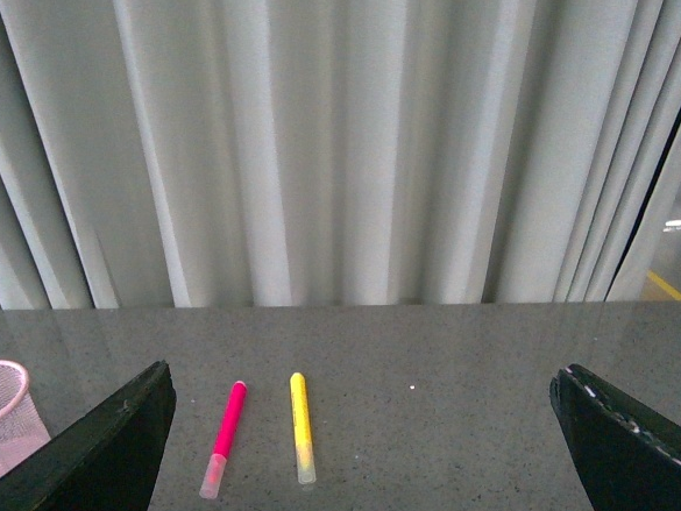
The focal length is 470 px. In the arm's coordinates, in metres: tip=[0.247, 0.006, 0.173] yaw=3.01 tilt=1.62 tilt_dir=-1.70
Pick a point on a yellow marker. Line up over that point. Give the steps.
Yellow marker: at (300, 416)
Going straight down, the gripper lands: below the image
Gap right in the image ≈ -0.035 m
Gap up in the image ≈ 0.269 m
Image right, in the arm's axes = (cos(yaw), sin(yaw)) = (cos(3.01), sin(3.01)) = (-0.991, 0.131)
Image up, in the arm's axes = (-sin(yaw), cos(yaw)) = (-0.131, -0.991)
Move = gap right × image right + gap up × image up = -0.035 × (-0.991, 0.131) + 0.269 × (-0.131, -0.991) = (-0.001, -0.271) m
New position = tip + move = (0.247, 0.006) + (-0.001, -0.271) = (0.246, -0.265) m
Length of the move = √((-0.001)² + (-0.271)²) = 0.271 m
Lined up before the move (within 0.02 m)? 0.271 ≥ 0.02, so no
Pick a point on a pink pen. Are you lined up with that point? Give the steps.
Pink pen: at (220, 453)
Going straight down, the gripper lands: below the image
Gap right in the image ≈ -0.109 m
Gap up in the image ≈ 0.227 m
Image right, in the arm's axes = (cos(yaw), sin(yaw)) = (cos(3.01), sin(3.01)) = (-0.991, 0.131)
Image up, in the arm's axes = (-sin(yaw), cos(yaw)) = (-0.131, -0.991)
Move = gap right × image right + gap up × image up = -0.109 × (-0.991, 0.131) + 0.227 × (-0.131, -0.991) = (0.078, -0.239) m
New position = tip + move = (0.247, 0.006) + (0.078, -0.239) = (0.325, -0.233) m
Length of the move = √(0.078² + (-0.239)²) = 0.251 m
Lined up (within 0.02 m)? 0.251 ≥ 0.02, so no
